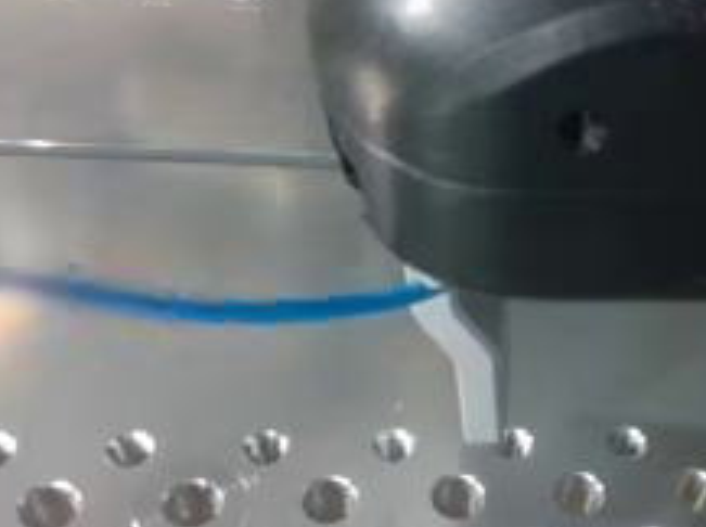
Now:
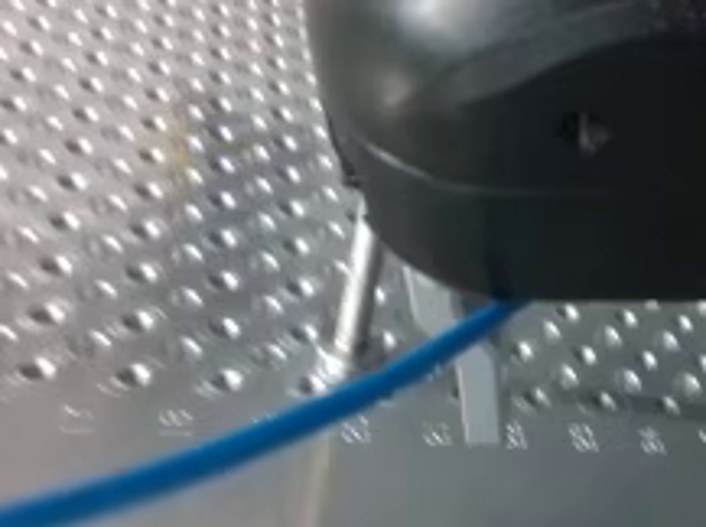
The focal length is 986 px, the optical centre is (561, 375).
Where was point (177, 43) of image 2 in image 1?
out of view
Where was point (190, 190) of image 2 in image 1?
out of view
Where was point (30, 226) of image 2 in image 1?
out of view
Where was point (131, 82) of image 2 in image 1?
out of view
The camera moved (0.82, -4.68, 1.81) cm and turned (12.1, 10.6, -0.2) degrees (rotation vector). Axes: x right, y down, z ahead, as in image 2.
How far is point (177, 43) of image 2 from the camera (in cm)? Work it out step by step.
Match in image 1: out of view, so can't triangulate
Estimated depth ≈ 36.1 cm
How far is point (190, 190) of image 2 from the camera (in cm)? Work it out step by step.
Match in image 1: out of view, so can't triangulate
Estimated depth ≈ 29.4 cm
